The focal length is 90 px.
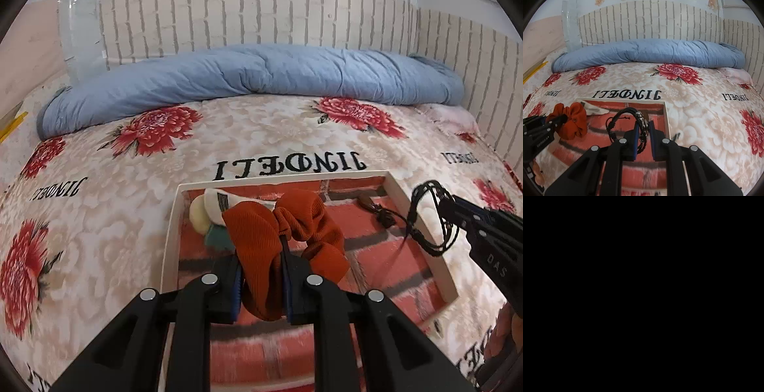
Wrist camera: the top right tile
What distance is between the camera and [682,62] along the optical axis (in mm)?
570

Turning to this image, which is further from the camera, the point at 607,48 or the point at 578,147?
the point at 607,48

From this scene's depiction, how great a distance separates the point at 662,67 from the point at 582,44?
1106mm

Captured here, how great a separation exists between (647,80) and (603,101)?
8.61 inches

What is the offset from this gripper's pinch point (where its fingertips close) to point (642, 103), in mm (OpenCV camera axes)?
(-6, -22, 159)

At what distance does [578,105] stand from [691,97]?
0.347 meters

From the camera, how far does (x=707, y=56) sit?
0.510 meters

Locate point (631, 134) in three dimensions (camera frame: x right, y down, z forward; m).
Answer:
(-0.012, 0.035, 0.085)

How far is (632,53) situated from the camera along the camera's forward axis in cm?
58.0

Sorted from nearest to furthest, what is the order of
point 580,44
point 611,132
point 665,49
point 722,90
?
point 611,132 < point 722,90 < point 665,49 < point 580,44

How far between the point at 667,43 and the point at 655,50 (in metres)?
0.136

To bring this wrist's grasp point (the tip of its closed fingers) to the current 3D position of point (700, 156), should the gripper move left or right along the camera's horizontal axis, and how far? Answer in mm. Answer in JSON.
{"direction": "right", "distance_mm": 41}

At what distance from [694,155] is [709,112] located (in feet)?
0.931

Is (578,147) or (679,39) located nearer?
(578,147)

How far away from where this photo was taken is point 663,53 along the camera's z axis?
22.11 inches

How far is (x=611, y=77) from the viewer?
47.5cm

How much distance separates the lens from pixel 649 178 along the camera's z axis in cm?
14.1

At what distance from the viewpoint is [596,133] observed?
22.3 centimetres

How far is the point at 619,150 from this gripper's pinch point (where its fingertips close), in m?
0.071

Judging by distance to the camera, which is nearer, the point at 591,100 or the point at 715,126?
the point at 715,126

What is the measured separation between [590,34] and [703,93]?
1.275 metres

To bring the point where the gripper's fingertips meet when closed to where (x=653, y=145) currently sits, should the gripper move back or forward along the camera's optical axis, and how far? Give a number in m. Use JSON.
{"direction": "back", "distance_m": 0.056}

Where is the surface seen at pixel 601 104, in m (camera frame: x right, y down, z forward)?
(-0.147, 0.017, 0.299)

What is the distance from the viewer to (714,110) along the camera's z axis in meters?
0.266

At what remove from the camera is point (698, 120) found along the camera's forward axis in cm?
24.4

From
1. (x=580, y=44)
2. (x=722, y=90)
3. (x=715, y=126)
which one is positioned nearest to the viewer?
(x=715, y=126)

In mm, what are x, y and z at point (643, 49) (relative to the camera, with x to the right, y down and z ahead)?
(-3, -336, 577)
